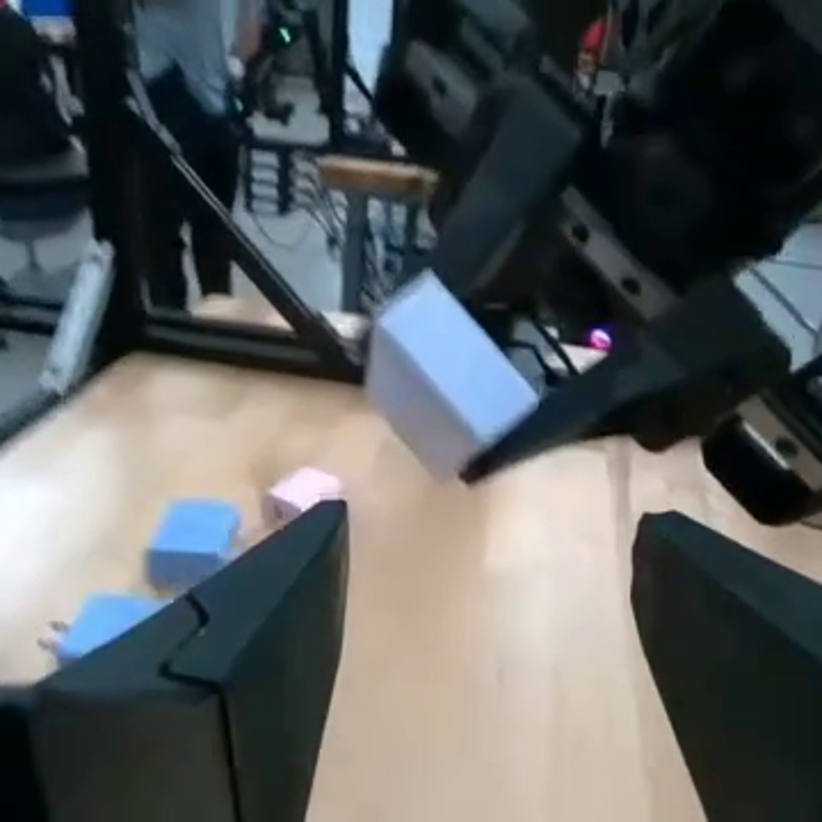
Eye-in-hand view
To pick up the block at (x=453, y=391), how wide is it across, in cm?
3.5 centimeters.

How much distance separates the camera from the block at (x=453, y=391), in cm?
14.8 centimeters.

